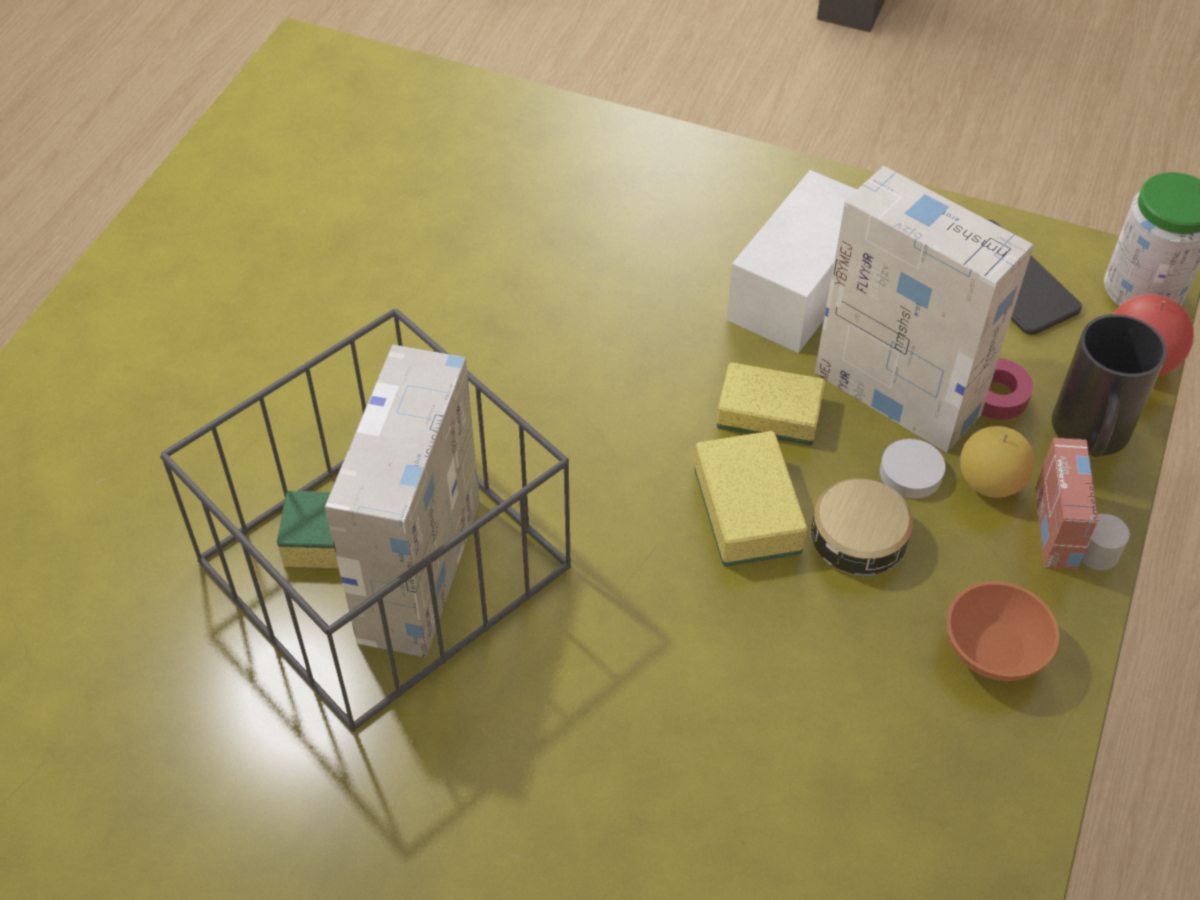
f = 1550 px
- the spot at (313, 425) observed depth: 145 cm.
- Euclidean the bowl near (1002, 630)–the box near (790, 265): 40 cm.
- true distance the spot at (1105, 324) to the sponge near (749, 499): 36 cm.
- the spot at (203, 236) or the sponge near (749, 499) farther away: The spot at (203, 236).
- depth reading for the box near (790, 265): 147 cm.
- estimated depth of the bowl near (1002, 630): 131 cm.
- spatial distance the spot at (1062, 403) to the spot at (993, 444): 10 cm.
